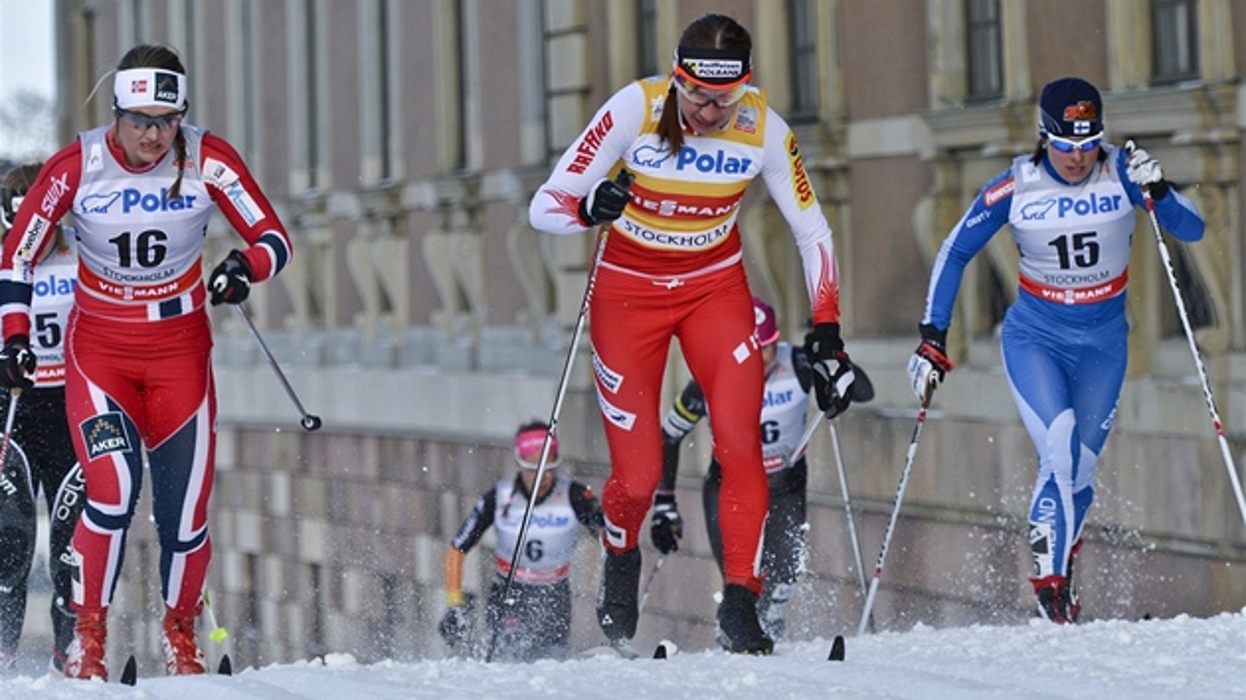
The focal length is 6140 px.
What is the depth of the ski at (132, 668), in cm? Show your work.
Opposite edges: (122, 671), (232, 670)
True span ≈ 33.2 cm
Span in pixels = sqrt((232 - 122)^2 + (671 - 670)^2) = 110 px
Depth = focal length * true span / span in pixels = 6140 * 33.2 / 110 = 1853.2 cm
